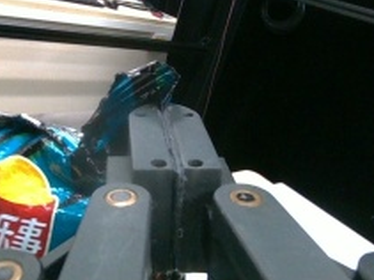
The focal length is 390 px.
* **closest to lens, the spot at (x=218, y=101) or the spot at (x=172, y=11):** The spot at (x=218, y=101).
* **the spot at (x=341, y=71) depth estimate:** 5.0 ft.
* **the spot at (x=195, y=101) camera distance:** 5.6 ft.
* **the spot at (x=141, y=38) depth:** 4.4 ft.
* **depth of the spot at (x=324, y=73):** 5.1 ft.
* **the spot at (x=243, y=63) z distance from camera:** 5.7 ft.
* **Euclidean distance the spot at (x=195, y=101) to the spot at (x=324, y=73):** 1.7 ft.
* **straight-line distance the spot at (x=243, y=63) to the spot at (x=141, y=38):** 1.9 ft.
